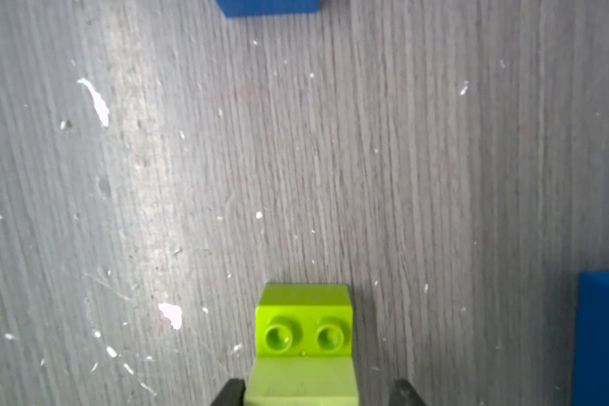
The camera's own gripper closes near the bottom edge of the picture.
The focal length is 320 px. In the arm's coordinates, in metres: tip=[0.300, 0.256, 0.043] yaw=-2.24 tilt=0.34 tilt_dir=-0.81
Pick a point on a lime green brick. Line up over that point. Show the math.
Lime green brick: pixel (302, 316)
Where the gripper would land: (329, 394)
Gap right in the picture: about -0.008 m
Gap up in the picture: about 0.021 m
Picture right, in the arm's axes = (cos(yaw), sin(yaw)) = (cos(-2.24), sin(-2.24)) = (-0.620, -0.784)
Picture up, in the arm's axes = (-sin(yaw), cos(yaw)) = (0.784, -0.620)
Move = gap right * picture right + gap up * picture up = -0.008 * (-0.620, -0.784) + 0.021 * (0.784, -0.620) = (0.021, -0.007) m
New position = tip + move = (0.300, 0.256) + (0.021, -0.007) = (0.321, 0.249) m
Length of the move = sqrt(0.021^2 + (-0.007)^2) = 0.022 m
Lined up already (within 0.02 m)? 0.022 >= 0.02, so no
